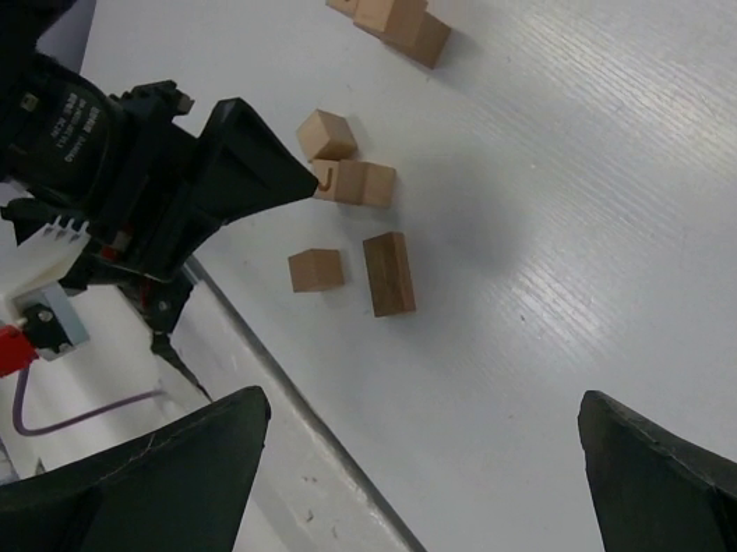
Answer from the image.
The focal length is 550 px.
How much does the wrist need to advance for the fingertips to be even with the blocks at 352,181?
approximately 0.256 meters
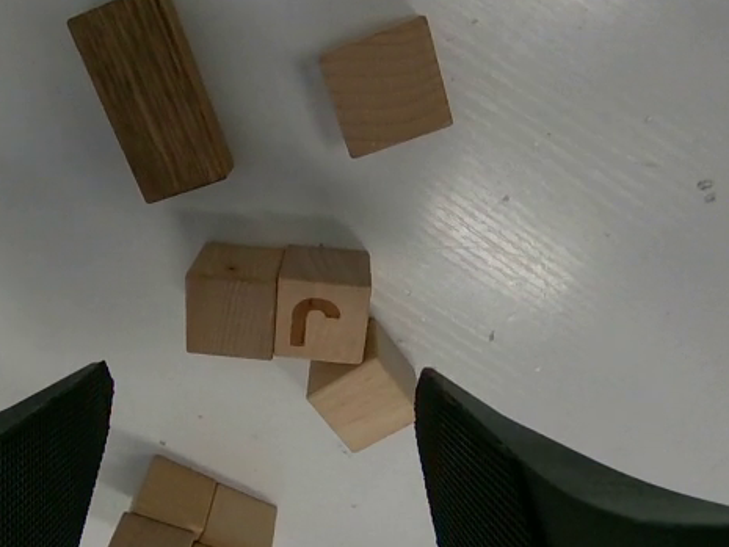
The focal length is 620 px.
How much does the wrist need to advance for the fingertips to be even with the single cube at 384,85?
approximately 0.071 meters
